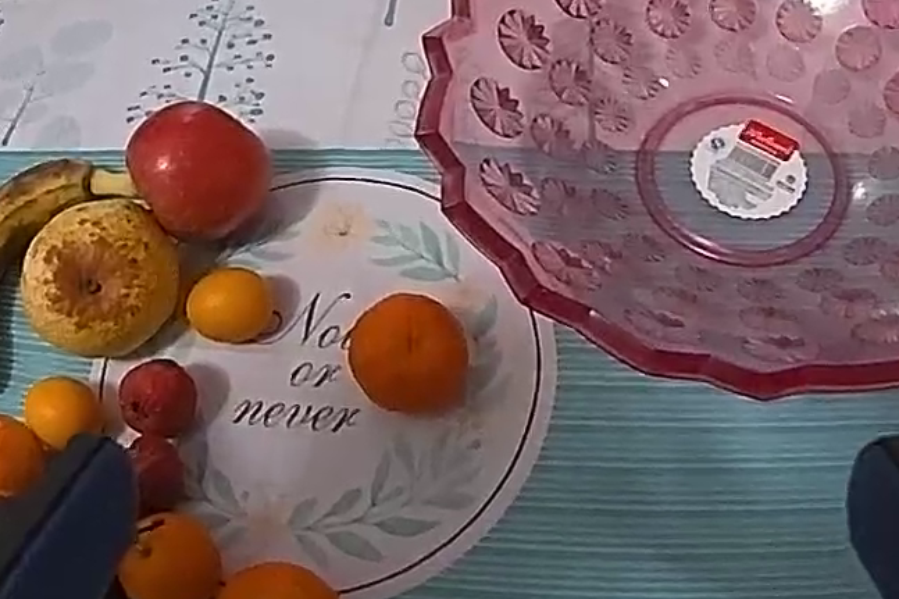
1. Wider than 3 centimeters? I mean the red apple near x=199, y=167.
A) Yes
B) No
A) Yes
